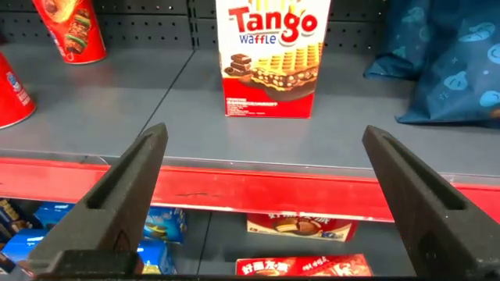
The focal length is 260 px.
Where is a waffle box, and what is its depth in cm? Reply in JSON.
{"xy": [272, 54], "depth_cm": 26.6}
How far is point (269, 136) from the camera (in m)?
0.285
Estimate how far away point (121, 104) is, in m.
0.328
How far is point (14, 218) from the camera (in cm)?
55.8
